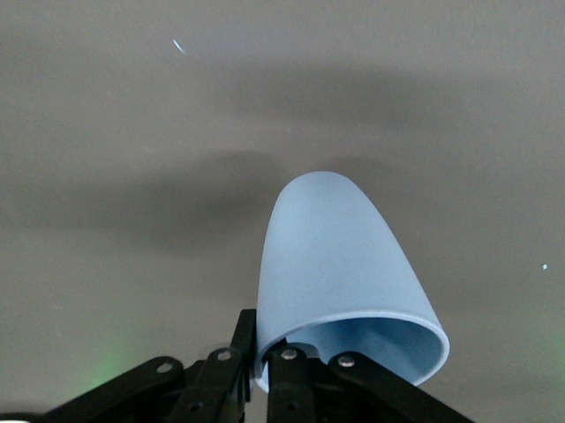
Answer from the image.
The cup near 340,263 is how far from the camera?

about 0.135 m

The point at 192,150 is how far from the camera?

about 0.252 m

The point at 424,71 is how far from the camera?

about 0.233 m

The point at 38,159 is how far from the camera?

about 0.245 m

